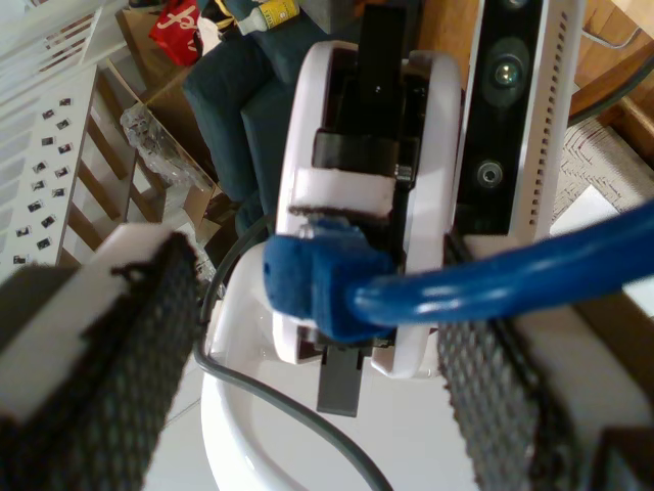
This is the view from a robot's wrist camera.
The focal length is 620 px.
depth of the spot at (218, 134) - 2.07 m
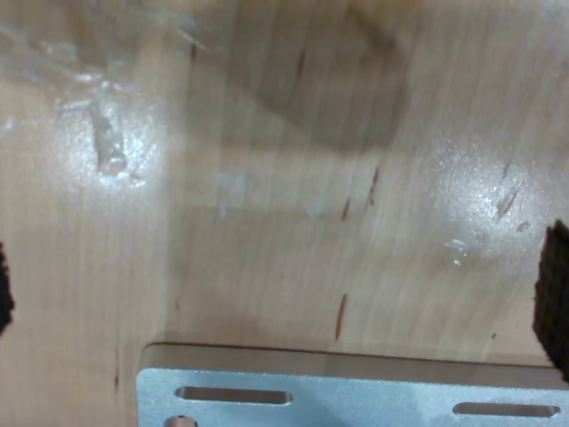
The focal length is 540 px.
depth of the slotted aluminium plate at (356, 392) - 0.13 m
